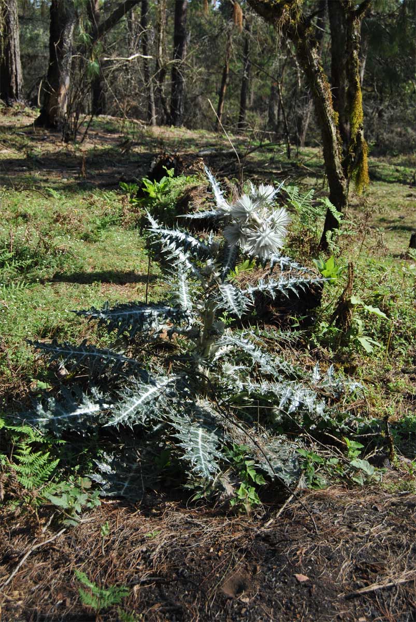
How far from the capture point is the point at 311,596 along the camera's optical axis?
2139 millimetres

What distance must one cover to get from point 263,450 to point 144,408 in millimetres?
741

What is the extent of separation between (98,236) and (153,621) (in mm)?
4870

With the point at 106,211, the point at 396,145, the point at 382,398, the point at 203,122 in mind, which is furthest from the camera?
the point at 203,122

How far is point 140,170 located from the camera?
30.6 ft

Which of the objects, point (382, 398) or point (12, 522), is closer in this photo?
point (12, 522)

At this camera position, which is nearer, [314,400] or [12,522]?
[12,522]

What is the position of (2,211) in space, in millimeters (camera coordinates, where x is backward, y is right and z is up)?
(-6648, -2585, 1250)

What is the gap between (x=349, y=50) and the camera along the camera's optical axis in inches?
235

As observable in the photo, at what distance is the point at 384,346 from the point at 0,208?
4.95 m

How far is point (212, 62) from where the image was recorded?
23.2m

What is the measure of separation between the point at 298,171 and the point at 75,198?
14.5 ft

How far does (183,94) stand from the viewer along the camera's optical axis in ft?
48.7

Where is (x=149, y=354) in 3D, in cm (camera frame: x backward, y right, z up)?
(-362, -40, -30)

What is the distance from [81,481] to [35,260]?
3.10 m

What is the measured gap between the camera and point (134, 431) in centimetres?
319

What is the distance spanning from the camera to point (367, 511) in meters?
2.67

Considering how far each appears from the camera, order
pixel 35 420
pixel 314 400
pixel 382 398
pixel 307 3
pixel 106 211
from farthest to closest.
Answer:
pixel 307 3
pixel 106 211
pixel 382 398
pixel 314 400
pixel 35 420

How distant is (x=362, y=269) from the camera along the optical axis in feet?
18.4

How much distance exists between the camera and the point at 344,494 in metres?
2.86

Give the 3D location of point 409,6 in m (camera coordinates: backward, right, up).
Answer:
(-12.06, 4.60, 6.95)

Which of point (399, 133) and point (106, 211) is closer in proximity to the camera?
point (106, 211)

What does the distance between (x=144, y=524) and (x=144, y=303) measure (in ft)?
3.79
